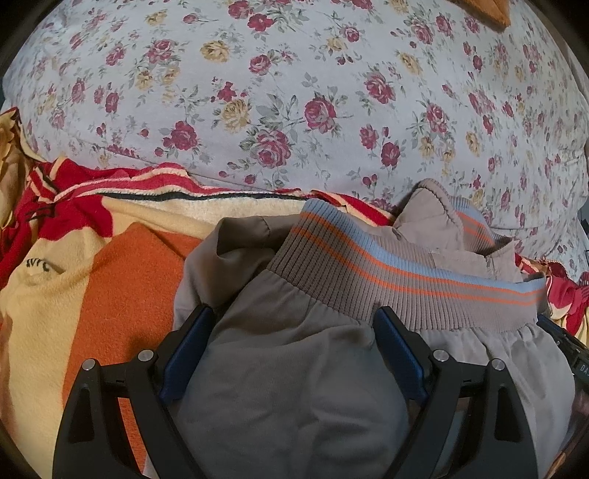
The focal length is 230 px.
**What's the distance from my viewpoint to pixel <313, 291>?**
11.3 cm

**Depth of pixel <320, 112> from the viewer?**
15.6 cm

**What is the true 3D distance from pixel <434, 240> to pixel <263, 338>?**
15.1 cm

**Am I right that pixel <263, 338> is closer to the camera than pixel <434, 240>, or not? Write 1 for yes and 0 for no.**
1

